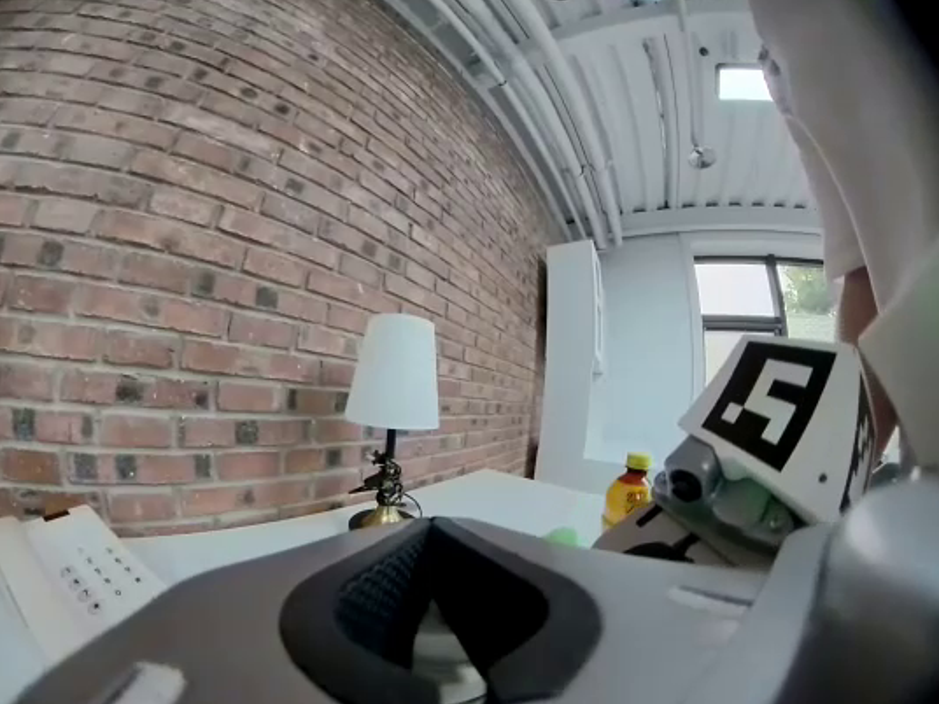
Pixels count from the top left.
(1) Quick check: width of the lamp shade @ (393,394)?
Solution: About 4.8 inches
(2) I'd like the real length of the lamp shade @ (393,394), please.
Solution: About 6.9 inches
